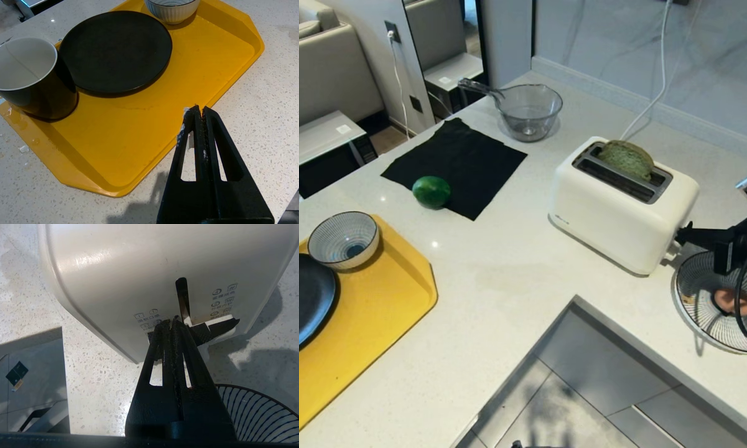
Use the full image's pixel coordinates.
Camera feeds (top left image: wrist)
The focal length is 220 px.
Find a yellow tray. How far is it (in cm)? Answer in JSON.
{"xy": [234, 30], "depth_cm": 43.0}
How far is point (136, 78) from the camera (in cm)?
36.5
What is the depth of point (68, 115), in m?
0.340
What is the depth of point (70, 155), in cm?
29.2
